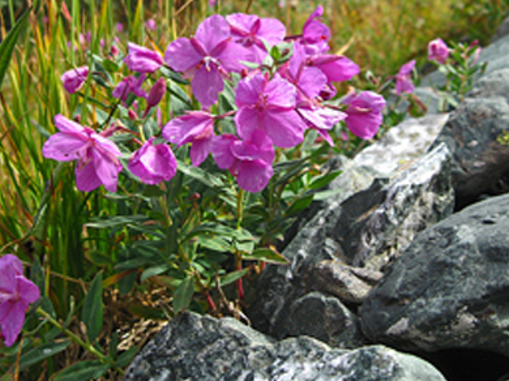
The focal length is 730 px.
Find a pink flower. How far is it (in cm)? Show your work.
Pixel: (206, 58)
Edges: (196, 98), (218, 15)
Apparent span = sqrt((218 - 196)^2 + (98 - 15)^2) = 86 px
Actual span: about 4.3 cm
Distance from the camera = focal length * actual span / apparent span = 730 * 4.3 / 86 = 36.5 cm
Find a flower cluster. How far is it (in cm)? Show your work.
Pixel: (255, 111)
Edges: (43, 148), (356, 69)
Apparent span = sqrt((356 - 43)^2 + (148 - 69)^2) = 323 px
Actual span: about 16.1 cm
Distance from the camera = focal length * actual span / apparent span = 730 * 16.1 / 323 = 36.4 cm
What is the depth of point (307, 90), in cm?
36.3
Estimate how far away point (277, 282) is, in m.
0.470
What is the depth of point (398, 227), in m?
0.465
